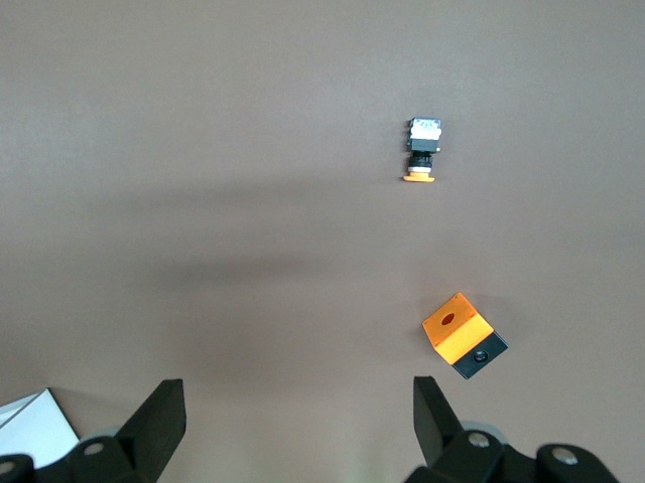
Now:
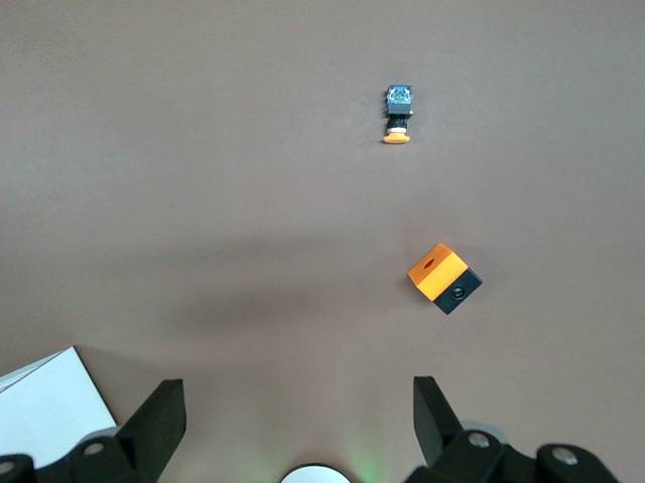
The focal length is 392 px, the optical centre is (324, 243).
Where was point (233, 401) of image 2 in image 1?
[225, 448]
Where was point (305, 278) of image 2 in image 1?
[308, 324]
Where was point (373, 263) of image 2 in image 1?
[384, 311]
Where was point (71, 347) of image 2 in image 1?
[45, 390]
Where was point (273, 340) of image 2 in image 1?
[270, 388]
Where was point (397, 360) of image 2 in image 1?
[405, 412]
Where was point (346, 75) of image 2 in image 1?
[364, 101]
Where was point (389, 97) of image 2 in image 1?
[414, 130]
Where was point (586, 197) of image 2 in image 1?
[625, 249]
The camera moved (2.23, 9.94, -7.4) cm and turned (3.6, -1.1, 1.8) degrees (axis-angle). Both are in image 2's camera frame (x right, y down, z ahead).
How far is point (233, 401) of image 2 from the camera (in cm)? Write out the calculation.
Same point in image 1: (225, 448)
Lens distortion: small
Corrected for the turn = (225, 448) rotated by (-3.6, 1.1, -1.8) degrees = (237, 482)
Shift in y = 482 - 401 = 81 px
Pixels from centre = 482 - 243 = 239 px
Depth = (focal length × move down - pixels from centre × move ahead) / shift = (392 × 9.94 - 239 × (-7.4)) / 81 = (3896.48 - (-1768.6)) / 81 = 5665.08 / 81 = 69.9 cm
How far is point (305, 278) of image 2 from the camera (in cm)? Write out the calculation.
Same point in image 1: (308, 324)
Lens distortion: small
Corrected for the turn = (308, 324) rotated by (-3.6, 1.1, -1.8) degrees = (318, 350)
Shift in y = 350 - 278 = 72 px
Pixels from centre = 350 - 243 = 107 px
Depth = (focal length × move down - pixels from centre × move ahead) / shift = (392 × 9.94 - 107 × (-7.4)) / 72 = (3896.48 - (-791.8)) / 72 = 4688.28 / 72 = 65.1 cm
